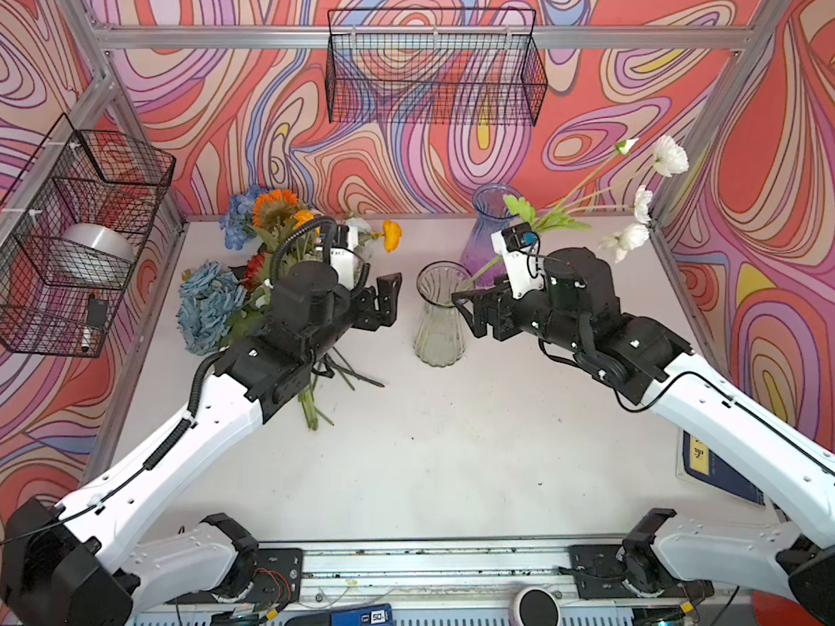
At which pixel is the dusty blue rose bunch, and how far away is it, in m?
(209, 299), 0.909 m
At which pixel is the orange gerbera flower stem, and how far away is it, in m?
(270, 208), 0.995 m
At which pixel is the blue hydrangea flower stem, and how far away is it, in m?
(236, 222), 1.126 m
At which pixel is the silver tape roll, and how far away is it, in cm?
(89, 253), 70.8 cm
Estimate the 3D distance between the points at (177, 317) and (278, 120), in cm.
46.6
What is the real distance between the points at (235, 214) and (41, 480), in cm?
58.7
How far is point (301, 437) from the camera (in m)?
0.902
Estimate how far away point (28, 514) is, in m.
0.404
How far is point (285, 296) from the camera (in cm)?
53.5
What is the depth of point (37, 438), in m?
0.783
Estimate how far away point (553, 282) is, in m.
0.562
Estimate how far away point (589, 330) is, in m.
0.548
